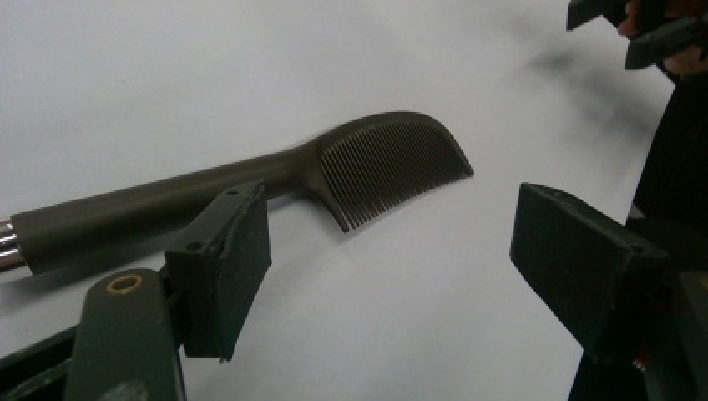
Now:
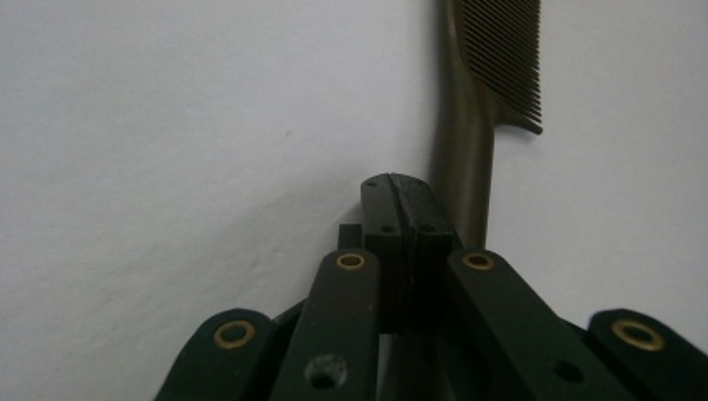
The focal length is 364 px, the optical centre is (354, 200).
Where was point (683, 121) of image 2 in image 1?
[511, 213]
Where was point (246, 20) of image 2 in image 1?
[134, 133]
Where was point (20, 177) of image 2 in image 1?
out of view
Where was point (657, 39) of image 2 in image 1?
[487, 153]
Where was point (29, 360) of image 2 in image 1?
out of view
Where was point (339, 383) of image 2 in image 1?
on the gripper
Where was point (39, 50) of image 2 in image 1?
out of view
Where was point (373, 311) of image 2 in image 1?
on the gripper
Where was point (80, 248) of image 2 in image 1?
out of view
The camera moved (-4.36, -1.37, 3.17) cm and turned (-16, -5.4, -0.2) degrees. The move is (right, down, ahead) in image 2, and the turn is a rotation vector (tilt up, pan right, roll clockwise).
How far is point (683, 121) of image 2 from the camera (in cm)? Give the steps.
Same point in image 1: (511, 213)
Lens distortion: small
Corrected for the turn = (511, 213) rotated by (16, 5.4, 0.2) degrees = (559, 108)
Parallax in x = 559 - 683 = -124 px
Pixels from centre = 559 - 354 = 205 px
Depth = (focal length * move right - pixels from centre * move ahead) / parallax = (364 * (-4.36) - 205 * 3.17) / (-124) = (-1587.04 - 649.85) / (-124) = -2236.89 / (-124) = 18.0 cm
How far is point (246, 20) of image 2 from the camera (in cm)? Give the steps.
Same point in image 1: (134, 133)
Lens distortion: small
Corrected for the turn = (134, 133) rotated by (16, 5.4, 0.2) degrees = (161, 25)
Parallax in x = 161 - 246 = -85 px
Pixels from centre = 161 - 354 = -193 px
Depth = (focal length * move right - pixels from centre * move ahead) / parallax = (364 * (-4.36) - (-193) * 3.17) / (-85) = (-1587.04 - (-611.81)) / (-85) = -975.23 / (-85) = 11.5 cm
